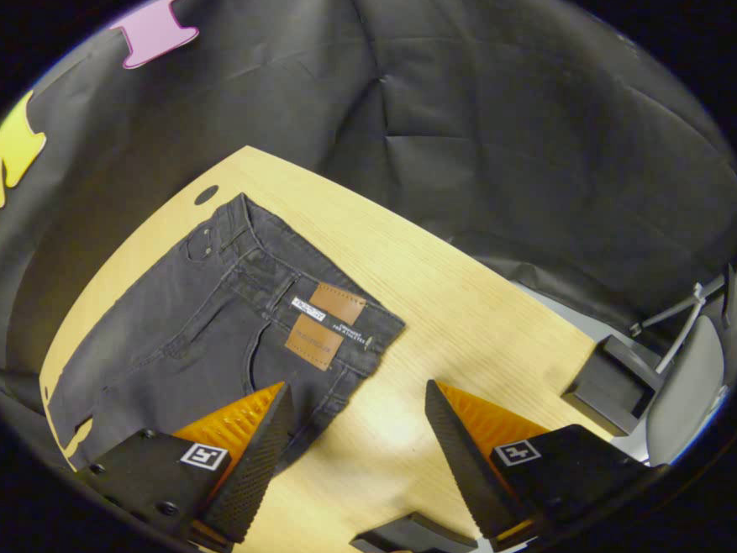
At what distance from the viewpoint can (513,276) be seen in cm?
113.1

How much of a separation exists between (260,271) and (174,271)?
0.546 feet

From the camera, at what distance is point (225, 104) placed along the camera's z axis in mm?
400

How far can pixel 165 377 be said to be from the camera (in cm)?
18.7

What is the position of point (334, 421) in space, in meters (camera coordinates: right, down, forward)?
(-0.021, 0.104, 0.150)

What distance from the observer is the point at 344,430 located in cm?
14.5

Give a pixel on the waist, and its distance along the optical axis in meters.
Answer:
(313, 305), 0.185 meters

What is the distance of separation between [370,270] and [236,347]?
125 mm

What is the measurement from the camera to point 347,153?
0.685 meters

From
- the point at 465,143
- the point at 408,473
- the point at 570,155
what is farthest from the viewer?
the point at 465,143

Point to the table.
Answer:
[481, 322]

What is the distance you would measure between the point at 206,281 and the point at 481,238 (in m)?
1.035

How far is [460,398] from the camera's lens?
0.382 feet

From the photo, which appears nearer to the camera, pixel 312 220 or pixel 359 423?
pixel 359 423

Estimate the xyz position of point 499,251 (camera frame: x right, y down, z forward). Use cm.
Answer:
(56.3, -12.1, 107.2)

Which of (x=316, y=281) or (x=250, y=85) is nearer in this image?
(x=316, y=281)

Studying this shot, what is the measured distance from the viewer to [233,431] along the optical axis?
82mm

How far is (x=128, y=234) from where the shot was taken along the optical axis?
16.09 inches

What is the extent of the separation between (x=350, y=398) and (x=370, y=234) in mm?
149
